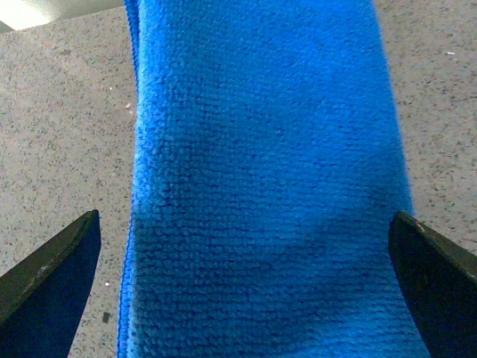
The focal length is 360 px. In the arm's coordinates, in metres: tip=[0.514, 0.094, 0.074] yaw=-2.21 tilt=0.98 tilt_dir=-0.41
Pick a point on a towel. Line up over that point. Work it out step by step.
Towel: pixel (262, 155)
Spot straight below the gripper: (238, 226)
Error right in the image ≈ 0.008 m
Error up in the image ≈ 0.022 m
Image right, in the arm's axes = (cos(yaw), sin(yaw)) = (cos(-2.21), sin(-2.21)) = (-0.597, -0.803)
Image up, in the arm's axes = (-sin(yaw), cos(yaw)) = (0.803, -0.597)
Move = error right * image right + error up * image up = 0.008 * (-0.597, -0.803) + 0.022 * (0.803, -0.597) = (0.013, -0.020) m
Goal = tip + move = (0.514, 0.094) + (0.013, -0.020) = (0.527, 0.074) m
Length of the move = sqrt(0.013^2 + (-0.020)^2) = 0.024 m
Lined up before moving (within 0.02 m)? 0.024 >= 0.02, so no
